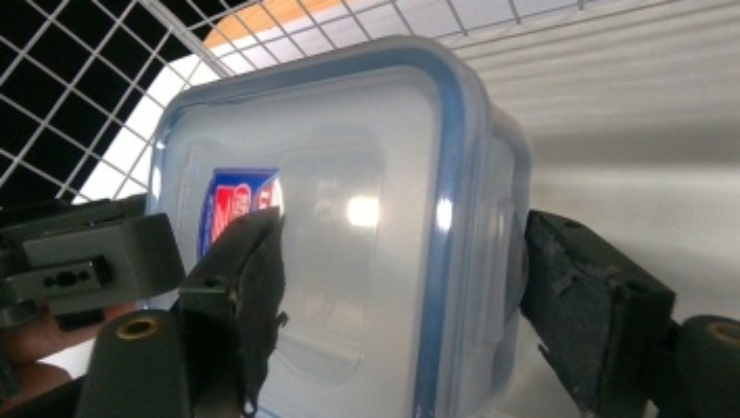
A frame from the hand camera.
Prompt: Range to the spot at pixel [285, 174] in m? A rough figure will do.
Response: 0.10 m.

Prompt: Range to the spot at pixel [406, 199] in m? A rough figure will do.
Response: 0.08 m.

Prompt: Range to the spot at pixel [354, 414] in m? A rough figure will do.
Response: 0.08 m.

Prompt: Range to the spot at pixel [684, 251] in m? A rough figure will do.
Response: 0.12 m.

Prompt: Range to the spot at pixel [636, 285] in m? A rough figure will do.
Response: 0.07 m.

